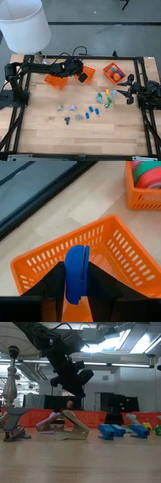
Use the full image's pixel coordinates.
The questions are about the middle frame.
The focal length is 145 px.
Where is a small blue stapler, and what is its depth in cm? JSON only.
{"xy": [76, 272], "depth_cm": 9.4}
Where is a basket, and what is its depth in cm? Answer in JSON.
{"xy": [112, 259], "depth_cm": 22.5}
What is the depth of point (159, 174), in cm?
22.2
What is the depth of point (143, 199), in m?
0.239
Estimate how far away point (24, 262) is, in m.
0.185
